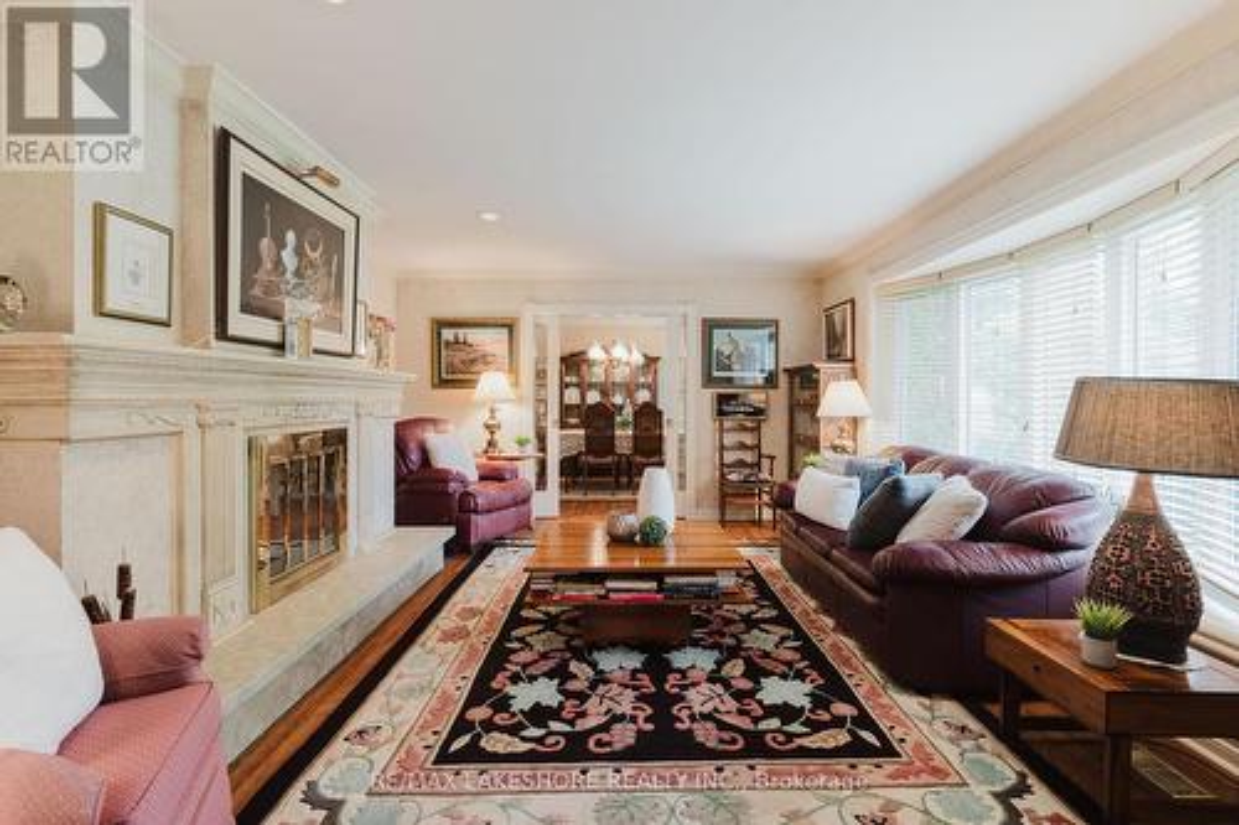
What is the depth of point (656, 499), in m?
3.420
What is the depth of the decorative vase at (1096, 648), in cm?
181.5
